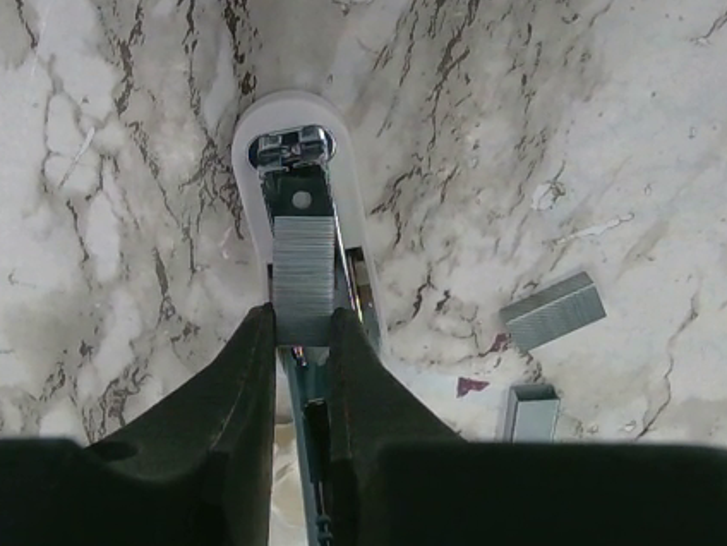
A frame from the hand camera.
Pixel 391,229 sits 0.170m from the camera.
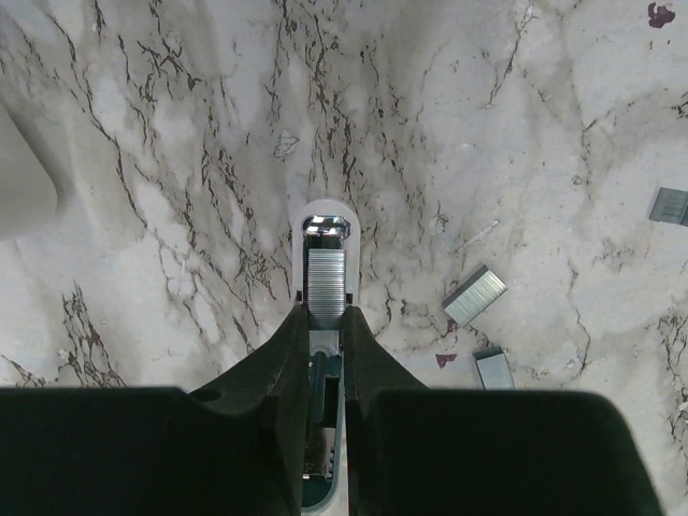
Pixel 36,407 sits 0.034m from the camera.
